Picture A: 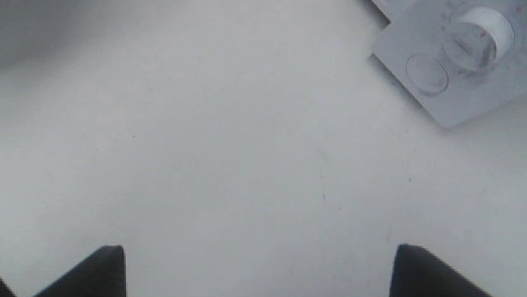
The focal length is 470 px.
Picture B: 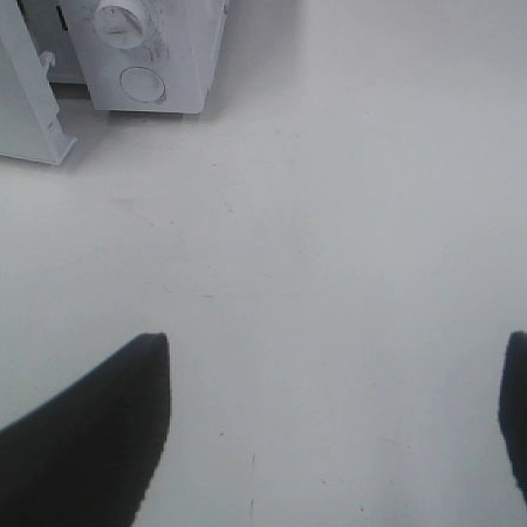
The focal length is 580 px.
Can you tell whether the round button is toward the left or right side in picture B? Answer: left
